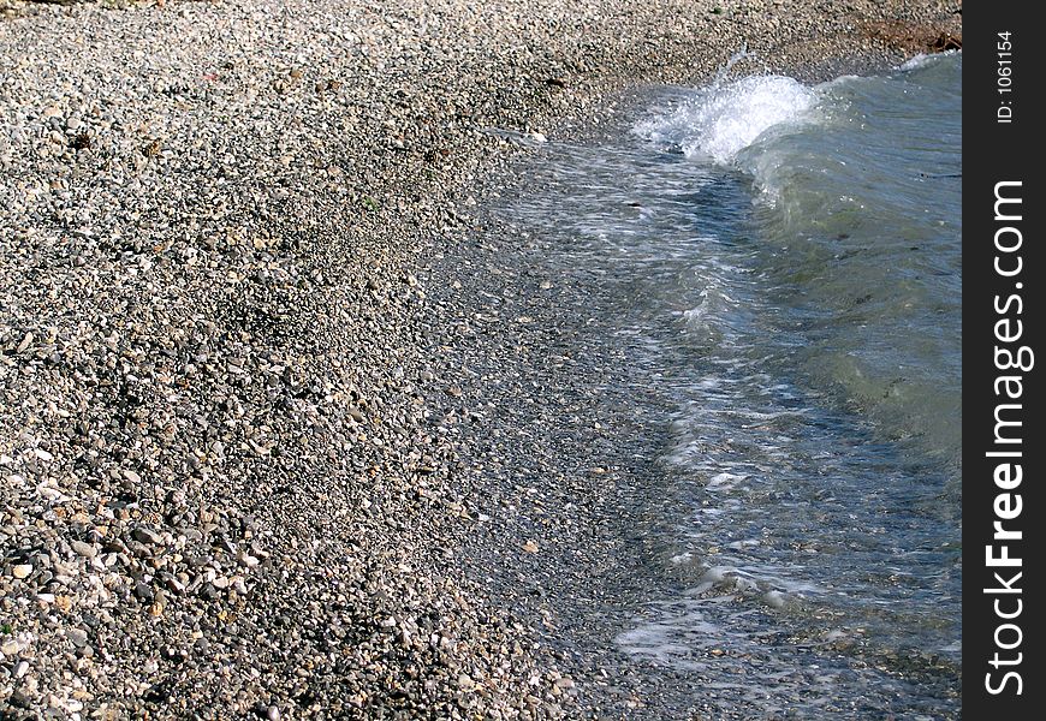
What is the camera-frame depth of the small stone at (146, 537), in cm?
625.0
